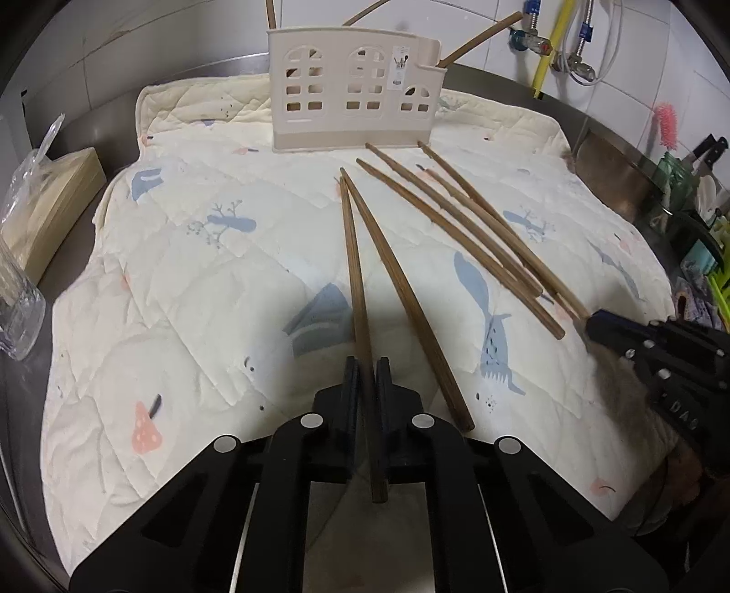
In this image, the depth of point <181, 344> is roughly 127 mm.
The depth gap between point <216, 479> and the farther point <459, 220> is 161 mm.
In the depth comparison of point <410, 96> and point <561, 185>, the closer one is point <410, 96>.
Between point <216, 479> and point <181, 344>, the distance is 101 mm.
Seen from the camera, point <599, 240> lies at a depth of 236 mm.
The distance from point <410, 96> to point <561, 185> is 249 mm.
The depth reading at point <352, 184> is 231 mm.
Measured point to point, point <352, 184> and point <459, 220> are 96 mm apart.
